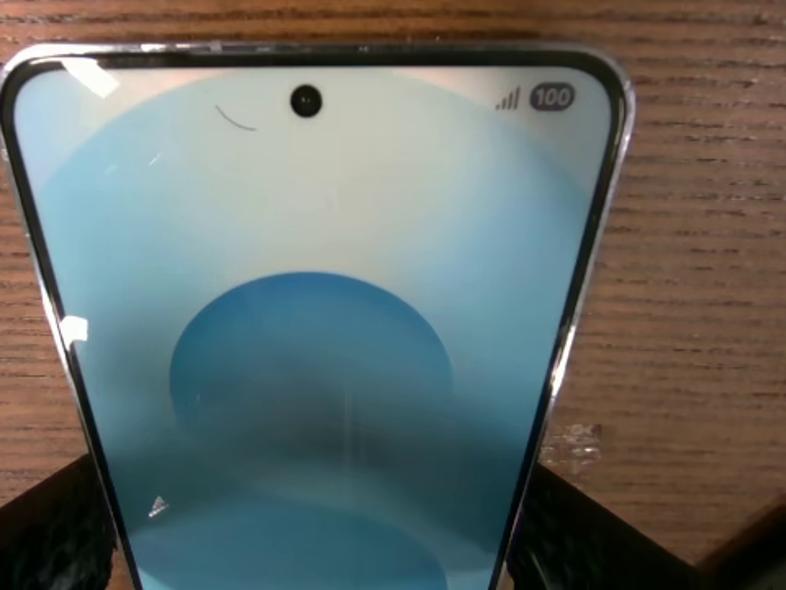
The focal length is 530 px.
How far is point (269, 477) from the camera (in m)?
0.085
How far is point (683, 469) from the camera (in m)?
0.100
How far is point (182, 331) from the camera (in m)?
0.072
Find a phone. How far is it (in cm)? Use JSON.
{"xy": [311, 210], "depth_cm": 6.4}
